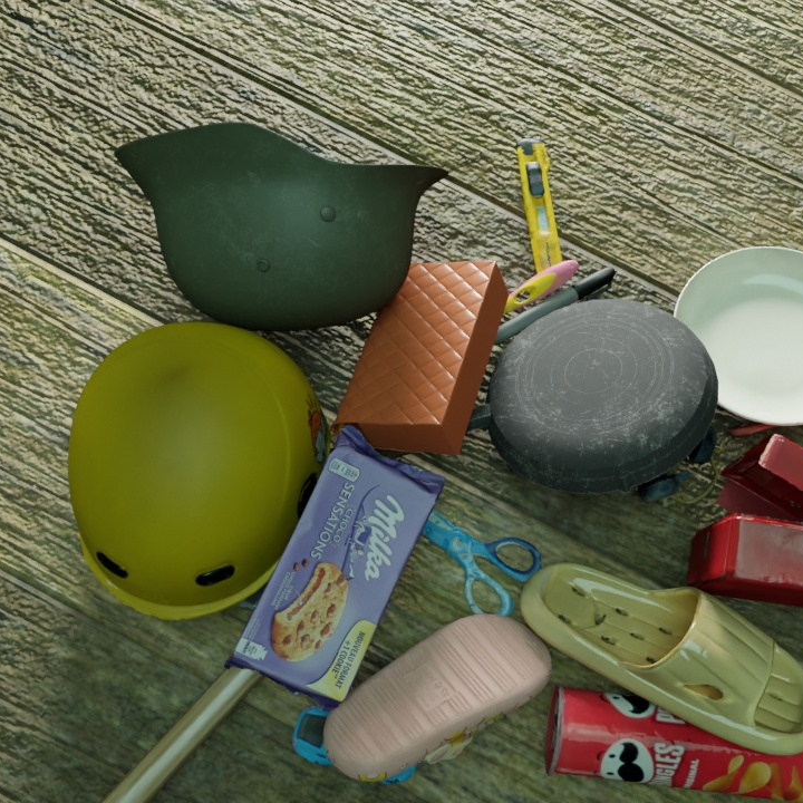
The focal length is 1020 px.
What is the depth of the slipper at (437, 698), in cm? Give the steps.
Opposite edges: (337, 769), (531, 632)
Real size parallel to the image plane ≈ 19.3 cm
Size in pixels = √((531 − 337)² + (769 − 632)²) = 237 px
Depth = focal length × real size ÷ size in pixels = 1020 × 19.3 ÷ 237 = 83.1 cm
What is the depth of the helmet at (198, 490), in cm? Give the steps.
Opposite edges: (198, 322), (198, 617)
Real size parallel to the image plane ≈ 23.3 cm
Size in pixels = 617 − 322 = 295 px
Depth = focal length × real size ÷ size in pixels = 1020 × 23.3 ÷ 295 = 80.6 cm
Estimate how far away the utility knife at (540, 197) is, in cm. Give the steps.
Opposite edges: (529, 138), (547, 268)
Real size parallel to the image plane ≈ 12.4 cm
Size in pixels = √((547 − 529)² + (268 − 138)²) = 131 px
Depth = focal length × real size ÷ size in pixels = 1020 × 12.4 ÷ 131 = 96.5 cm
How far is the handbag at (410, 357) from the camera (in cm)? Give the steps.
Opposite edges: (453, 262), (392, 452)
Real size parallel to the image plane ≈ 17.1 cm
Size in pixels = √((453 − 392)² + (452 − 262)²) = 200 px
Depth = focal length × real size ÷ size in pixels = 1020 × 17.1 ÷ 200 = 87.2 cm
